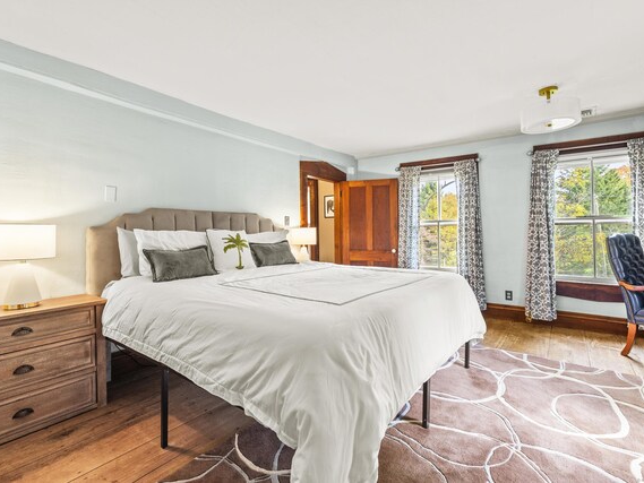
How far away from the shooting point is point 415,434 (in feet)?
6.43

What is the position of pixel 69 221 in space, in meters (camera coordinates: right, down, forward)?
(-2.01, -0.16, 2.60)

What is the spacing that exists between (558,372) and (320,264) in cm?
232

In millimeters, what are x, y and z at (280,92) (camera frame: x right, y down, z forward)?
(-397, -1408, 3121)

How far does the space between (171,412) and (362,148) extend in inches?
172

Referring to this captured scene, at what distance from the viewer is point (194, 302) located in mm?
1817

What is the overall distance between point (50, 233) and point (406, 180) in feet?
14.7

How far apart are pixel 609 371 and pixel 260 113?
4.08 m

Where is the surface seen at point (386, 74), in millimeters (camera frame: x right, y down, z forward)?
(534, -1390, 2769)

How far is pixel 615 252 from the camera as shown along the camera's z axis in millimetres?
3211

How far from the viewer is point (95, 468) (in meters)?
1.66

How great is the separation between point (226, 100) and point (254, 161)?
98 cm

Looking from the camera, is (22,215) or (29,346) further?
(22,215)

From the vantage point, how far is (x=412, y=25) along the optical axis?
83.6 inches

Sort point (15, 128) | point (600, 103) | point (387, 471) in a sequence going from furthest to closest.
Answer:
point (600, 103), point (15, 128), point (387, 471)

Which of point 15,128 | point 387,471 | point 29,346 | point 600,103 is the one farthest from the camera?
point 600,103

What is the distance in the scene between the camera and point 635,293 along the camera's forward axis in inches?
125

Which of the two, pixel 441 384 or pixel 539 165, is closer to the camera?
pixel 441 384

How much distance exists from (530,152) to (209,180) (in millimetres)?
4038

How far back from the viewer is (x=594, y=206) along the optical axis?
4152 millimetres

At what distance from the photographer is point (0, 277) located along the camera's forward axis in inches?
89.5

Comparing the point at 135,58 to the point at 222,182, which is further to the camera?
the point at 222,182

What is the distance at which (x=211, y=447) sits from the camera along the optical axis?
1.85 meters
